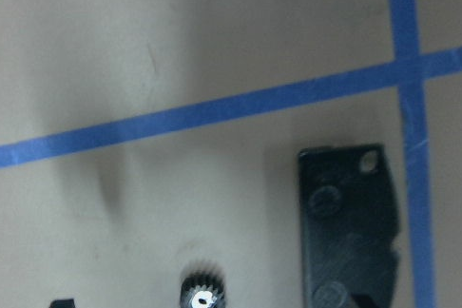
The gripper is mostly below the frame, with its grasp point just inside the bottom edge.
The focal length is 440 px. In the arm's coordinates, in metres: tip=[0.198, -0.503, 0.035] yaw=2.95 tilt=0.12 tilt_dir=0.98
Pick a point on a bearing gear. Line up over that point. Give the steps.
Bearing gear: at (202, 300)
Going straight down, the gripper lands at: (205, 250)
Offset right in the image ≈ -0.002 m
Offset up in the image ≈ -0.024 m
Image right, in the arm's axes = (cos(yaw), sin(yaw)) = (cos(2.95), sin(2.95)) = (-0.982, 0.190)
Image up, in the arm's axes = (-sin(yaw), cos(yaw)) = (-0.190, -0.982)
Move = offset right × image right + offset up × image up = -0.002 × (-0.982, 0.190) + (-0.024) × (-0.190, -0.982) = (0.007, 0.023) m
New position = tip + move = (0.198, -0.503) + (0.007, 0.023) = (0.205, -0.480) m
Distance to move = √(0.007² + 0.023²) = 0.024 m
Lined up already (within 0.02 m)? 0.024 ≥ 0.02, so no
